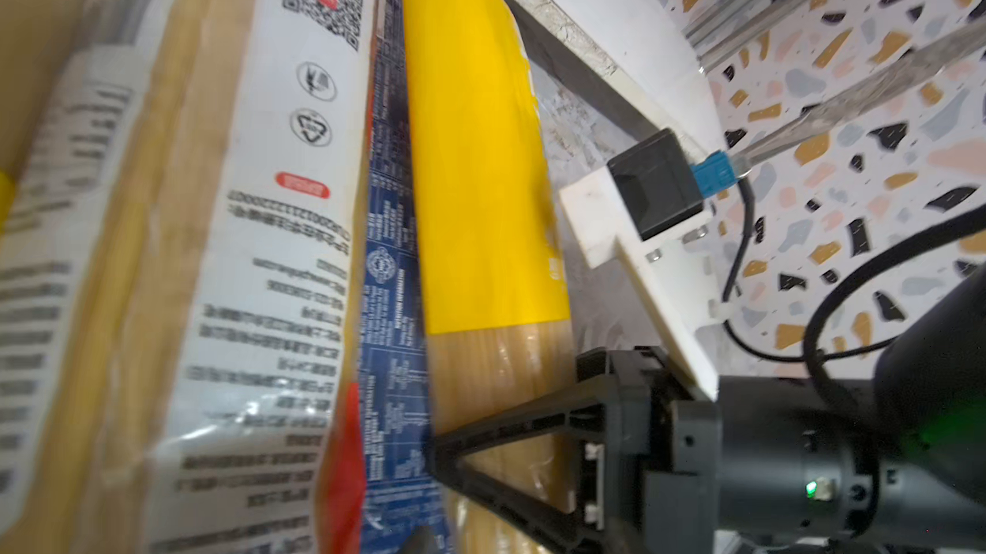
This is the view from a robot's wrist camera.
Which horizontal direction should the red-ended bag @ column 247, row 262 be moved so that it is in the centre of the image, not off to one side?
A: left
B: right
-> B
In the camera view, which horizontal direction from the gripper is the narrow blue box @ column 390, row 298 in?
A: right
B: left
-> B
The red-ended bag @ column 247, row 262 is fixed. To meet it, should the narrow blue box @ column 390, row 298 go farther from the camera or closer to the camera? Pick one of those two.
A: closer
B: farther
-> A
